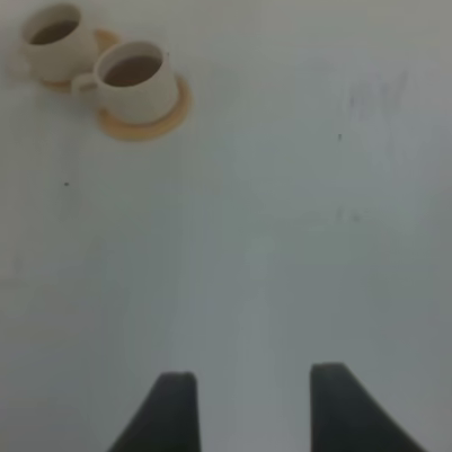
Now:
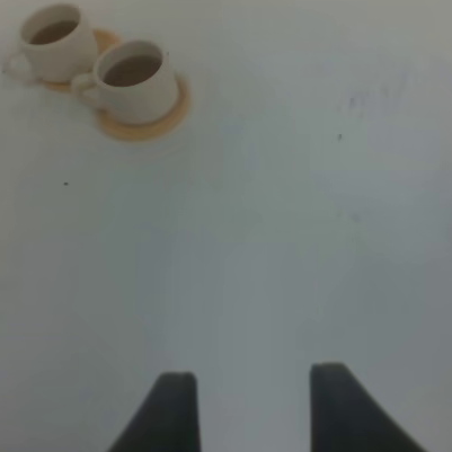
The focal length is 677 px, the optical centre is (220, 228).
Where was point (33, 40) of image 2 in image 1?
[33, 40]
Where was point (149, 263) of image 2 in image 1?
[150, 263]
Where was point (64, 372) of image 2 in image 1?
[66, 373]
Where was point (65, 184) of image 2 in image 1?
[66, 184]
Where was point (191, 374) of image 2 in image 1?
[191, 374]
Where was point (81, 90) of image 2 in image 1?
[82, 91]
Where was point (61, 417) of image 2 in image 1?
[63, 418]
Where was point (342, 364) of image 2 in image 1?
[342, 364]
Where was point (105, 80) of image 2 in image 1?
[105, 81]
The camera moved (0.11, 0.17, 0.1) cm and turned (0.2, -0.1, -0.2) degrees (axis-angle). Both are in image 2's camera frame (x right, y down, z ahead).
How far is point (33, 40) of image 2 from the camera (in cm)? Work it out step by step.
Match in image 1: (33, 40)
Lens distortion: small
Corrected for the turn = (33, 40) rotated by (-0.2, 0.1, 0.2) degrees = (35, 42)
Parallax in x = 35 − 33 = 2 px, too small to triangulate
Depth by eye ≈ 49.8 cm
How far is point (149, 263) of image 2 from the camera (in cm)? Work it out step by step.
Match in image 1: (150, 263)
Lens distortion: small
Corrected for the turn = (150, 263) rotated by (-0.2, 0.1, 0.2) degrees = (151, 265)
Parallax in x = 151 − 149 = 2 px, too small to triangulate
Depth by eye ≈ 39.2 cm
